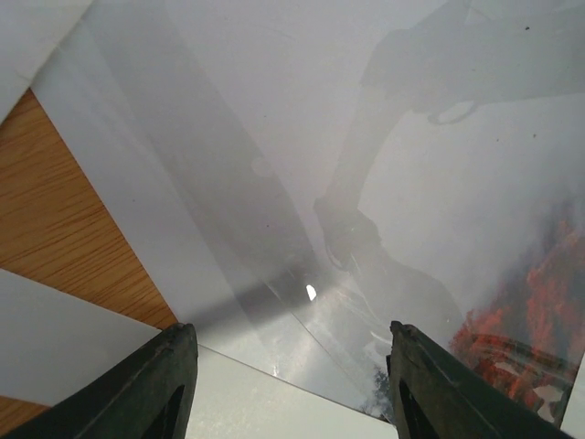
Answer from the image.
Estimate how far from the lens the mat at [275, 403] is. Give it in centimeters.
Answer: 11.2 cm
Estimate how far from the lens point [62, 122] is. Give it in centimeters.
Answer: 7.8 cm
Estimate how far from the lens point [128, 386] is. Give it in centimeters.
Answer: 6.4 cm
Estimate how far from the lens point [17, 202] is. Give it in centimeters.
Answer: 7.6 cm
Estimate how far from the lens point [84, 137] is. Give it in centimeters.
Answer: 8.1 cm
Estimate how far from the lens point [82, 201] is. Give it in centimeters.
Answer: 8.2 cm
